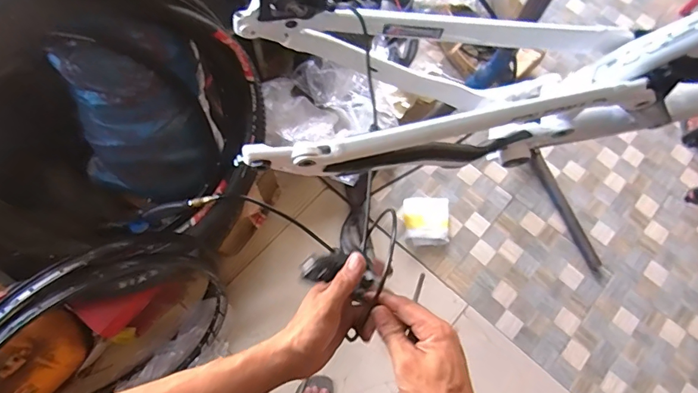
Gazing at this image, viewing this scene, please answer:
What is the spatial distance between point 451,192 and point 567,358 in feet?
2.026

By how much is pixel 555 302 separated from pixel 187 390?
1.304 meters

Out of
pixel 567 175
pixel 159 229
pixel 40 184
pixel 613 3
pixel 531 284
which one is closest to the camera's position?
pixel 40 184

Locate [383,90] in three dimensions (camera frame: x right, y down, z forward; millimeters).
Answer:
(122, -369, 1573)

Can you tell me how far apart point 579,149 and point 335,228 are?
937 millimetres

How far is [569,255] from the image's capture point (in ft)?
4.836

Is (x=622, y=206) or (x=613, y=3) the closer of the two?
(x=622, y=206)

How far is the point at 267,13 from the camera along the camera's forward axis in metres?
0.495

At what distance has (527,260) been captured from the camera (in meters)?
1.479

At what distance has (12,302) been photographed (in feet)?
2.665

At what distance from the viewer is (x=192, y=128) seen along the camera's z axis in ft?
3.584

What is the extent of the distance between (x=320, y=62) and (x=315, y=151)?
105.1 cm

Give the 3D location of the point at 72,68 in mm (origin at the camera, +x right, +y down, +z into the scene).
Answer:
(-566, -261, 922)

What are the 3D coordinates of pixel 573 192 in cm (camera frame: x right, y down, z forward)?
(78.5, -1.4, 157.6)

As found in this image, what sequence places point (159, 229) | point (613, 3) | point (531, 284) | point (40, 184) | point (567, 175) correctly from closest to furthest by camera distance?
point (40, 184) → point (159, 229) → point (531, 284) → point (567, 175) → point (613, 3)

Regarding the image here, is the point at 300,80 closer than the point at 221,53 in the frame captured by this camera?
No

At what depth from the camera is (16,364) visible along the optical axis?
1004mm

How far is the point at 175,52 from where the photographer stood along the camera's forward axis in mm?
997

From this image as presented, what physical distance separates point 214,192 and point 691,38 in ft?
3.185

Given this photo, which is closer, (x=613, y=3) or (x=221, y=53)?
(x=221, y=53)

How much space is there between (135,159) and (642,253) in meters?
1.569

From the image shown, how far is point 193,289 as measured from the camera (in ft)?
4.571

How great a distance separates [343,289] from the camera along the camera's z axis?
0.432 meters
